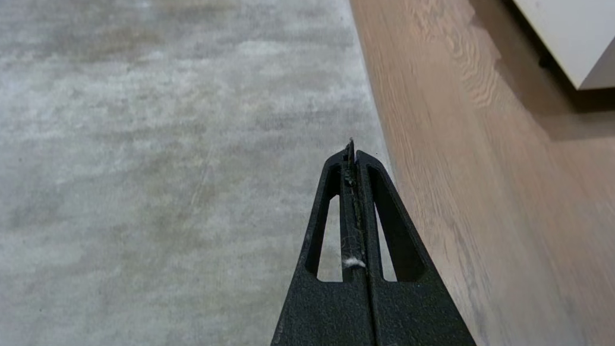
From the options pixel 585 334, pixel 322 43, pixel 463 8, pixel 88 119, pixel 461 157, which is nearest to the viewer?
pixel 585 334

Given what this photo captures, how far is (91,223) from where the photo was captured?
0.85 m

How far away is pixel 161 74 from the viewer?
113.3 cm

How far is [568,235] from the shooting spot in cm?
79.5

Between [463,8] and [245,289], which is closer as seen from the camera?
[245,289]

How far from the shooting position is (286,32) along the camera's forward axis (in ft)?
4.05

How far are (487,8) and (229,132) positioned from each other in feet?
3.23

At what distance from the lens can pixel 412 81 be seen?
1.09 m

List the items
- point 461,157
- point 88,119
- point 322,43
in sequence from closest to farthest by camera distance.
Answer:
point 461,157
point 88,119
point 322,43

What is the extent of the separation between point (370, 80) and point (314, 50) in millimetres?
208

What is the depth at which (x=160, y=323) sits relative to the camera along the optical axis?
0.72m

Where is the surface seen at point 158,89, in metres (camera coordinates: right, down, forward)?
(-0.417, -0.232, 1.093)

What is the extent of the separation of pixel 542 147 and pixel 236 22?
3.214ft

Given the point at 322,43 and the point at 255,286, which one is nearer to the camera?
the point at 255,286

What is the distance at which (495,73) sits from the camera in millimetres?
1103

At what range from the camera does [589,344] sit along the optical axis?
0.67m

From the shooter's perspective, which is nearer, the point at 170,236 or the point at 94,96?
the point at 170,236

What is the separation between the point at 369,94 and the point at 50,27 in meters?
1.06

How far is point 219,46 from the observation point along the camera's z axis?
120.2cm

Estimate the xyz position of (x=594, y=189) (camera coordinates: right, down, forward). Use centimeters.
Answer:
(66.6, 3.8, 86.1)

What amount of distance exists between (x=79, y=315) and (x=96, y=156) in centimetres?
39.4

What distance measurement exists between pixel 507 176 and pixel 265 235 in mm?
581

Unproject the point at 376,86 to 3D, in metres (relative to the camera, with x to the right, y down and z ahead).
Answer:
(0.195, -0.241, 1.084)
